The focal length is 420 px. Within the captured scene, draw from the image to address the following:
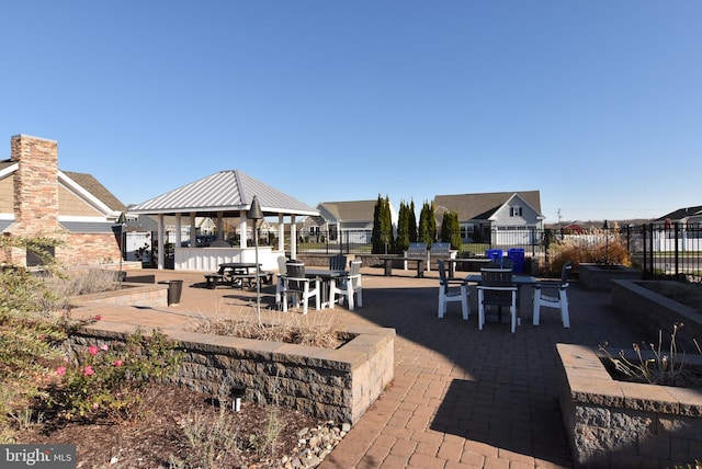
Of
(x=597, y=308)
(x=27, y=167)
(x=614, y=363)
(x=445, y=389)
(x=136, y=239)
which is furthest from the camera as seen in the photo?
(x=136, y=239)

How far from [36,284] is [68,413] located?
103 cm

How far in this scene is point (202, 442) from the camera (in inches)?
117

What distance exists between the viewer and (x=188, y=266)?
17.0 meters

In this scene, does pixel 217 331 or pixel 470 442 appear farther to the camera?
pixel 217 331

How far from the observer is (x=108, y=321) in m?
5.12

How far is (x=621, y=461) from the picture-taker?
2.71m

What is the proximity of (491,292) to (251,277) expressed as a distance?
721cm

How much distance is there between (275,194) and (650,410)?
1700 centimetres

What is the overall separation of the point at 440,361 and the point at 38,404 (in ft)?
13.7

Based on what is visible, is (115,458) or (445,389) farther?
(445,389)

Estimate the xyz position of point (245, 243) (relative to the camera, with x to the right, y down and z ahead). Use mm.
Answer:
(-4094, 361, 16078)

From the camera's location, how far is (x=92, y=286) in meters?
7.96

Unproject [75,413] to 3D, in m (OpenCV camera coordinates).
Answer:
(-2.25, 1.47, 3.40)

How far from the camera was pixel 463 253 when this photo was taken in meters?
19.6

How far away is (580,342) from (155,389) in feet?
18.3

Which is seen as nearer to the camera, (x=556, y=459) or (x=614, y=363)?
(x=556, y=459)

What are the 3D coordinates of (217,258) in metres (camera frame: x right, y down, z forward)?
(-5.27, 0.93, 16.45)

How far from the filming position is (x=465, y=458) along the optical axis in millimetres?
2908

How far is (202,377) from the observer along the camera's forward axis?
12.9ft

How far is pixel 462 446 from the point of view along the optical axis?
3.08 meters

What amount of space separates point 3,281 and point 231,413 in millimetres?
2000

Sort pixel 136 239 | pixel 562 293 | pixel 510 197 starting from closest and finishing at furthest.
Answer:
pixel 562 293 → pixel 136 239 → pixel 510 197
